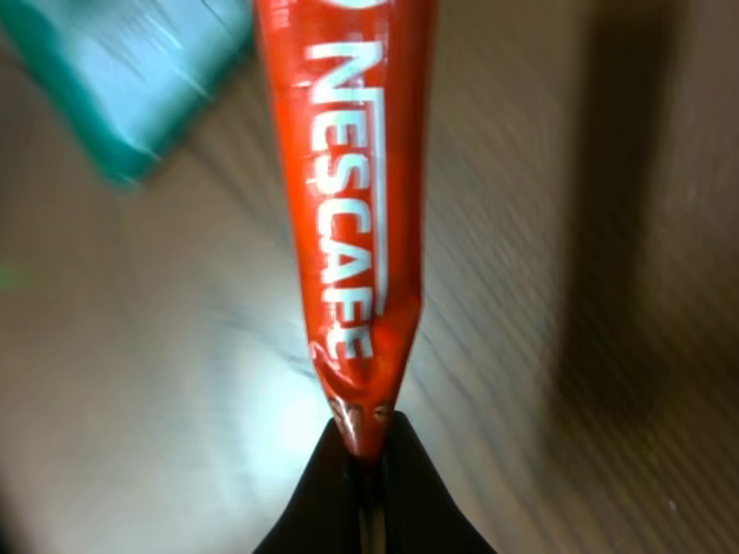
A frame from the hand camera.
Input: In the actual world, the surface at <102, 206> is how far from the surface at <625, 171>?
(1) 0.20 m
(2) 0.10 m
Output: (1) 0.20 m
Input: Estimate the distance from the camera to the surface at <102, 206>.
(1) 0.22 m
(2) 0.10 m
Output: (1) 0.22 m
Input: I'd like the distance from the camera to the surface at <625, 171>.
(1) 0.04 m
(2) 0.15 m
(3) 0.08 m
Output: (2) 0.15 m
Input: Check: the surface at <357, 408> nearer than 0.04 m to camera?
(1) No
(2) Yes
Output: (1) No
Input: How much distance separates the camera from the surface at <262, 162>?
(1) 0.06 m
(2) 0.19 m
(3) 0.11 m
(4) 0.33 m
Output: (2) 0.19 m
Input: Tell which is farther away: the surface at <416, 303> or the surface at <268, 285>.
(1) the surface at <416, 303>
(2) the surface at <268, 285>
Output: (2) the surface at <268, 285>
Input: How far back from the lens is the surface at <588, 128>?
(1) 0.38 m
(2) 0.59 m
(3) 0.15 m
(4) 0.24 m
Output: (3) 0.15 m
